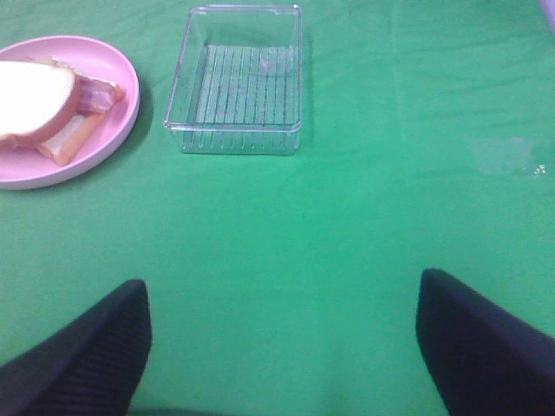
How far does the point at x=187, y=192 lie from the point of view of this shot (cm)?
42.0 cm
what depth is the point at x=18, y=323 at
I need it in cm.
35.2 cm
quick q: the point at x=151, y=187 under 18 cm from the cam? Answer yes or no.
no
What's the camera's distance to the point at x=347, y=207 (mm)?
409 mm
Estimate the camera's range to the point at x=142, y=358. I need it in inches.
4.5 in
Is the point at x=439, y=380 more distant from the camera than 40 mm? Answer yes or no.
yes
